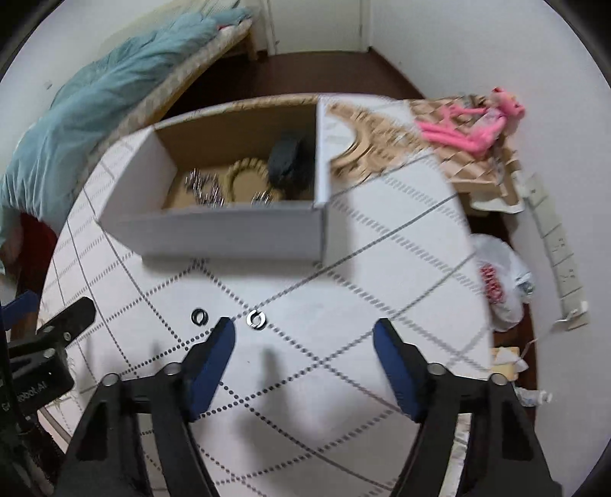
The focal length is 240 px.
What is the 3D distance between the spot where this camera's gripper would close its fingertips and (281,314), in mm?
39

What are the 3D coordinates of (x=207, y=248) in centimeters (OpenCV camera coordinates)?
(-7.2, -0.9, 16.6)

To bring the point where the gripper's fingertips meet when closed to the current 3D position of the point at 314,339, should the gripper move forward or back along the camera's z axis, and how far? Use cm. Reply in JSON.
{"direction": "forward", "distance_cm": 2.6}

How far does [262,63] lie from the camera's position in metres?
1.463

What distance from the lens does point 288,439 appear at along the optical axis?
12.5 cm

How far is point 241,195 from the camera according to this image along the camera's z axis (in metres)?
0.212

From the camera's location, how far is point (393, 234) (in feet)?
0.605

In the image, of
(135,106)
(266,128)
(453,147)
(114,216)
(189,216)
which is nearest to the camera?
(189,216)

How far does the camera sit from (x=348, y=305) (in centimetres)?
16.3

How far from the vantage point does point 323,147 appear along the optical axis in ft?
0.438

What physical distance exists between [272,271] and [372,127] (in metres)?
0.217

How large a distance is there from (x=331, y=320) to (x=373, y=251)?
0.208ft

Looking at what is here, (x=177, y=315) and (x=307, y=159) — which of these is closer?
(x=177, y=315)

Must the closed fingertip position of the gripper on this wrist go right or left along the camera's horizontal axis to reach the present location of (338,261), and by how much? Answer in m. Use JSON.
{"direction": "right", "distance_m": 0.025}

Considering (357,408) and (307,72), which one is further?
(307,72)

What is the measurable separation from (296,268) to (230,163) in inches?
5.58

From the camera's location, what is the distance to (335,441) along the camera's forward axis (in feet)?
0.402

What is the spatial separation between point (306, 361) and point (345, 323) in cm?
3.7

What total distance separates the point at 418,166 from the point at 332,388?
0.228m

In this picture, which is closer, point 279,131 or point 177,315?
point 177,315

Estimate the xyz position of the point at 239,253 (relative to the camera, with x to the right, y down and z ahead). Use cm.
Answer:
(-4.8, -0.5, 17.1)

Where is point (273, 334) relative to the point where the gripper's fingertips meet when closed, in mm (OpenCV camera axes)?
(-22, 15, 29)

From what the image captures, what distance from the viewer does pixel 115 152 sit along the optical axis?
0.986ft

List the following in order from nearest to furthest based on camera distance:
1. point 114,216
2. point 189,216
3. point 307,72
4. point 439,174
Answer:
point 189,216
point 114,216
point 439,174
point 307,72

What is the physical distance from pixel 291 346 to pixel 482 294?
16.2 cm

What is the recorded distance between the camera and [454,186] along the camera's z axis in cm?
49.3

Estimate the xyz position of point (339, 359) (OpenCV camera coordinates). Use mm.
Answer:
(24, 67, 148)
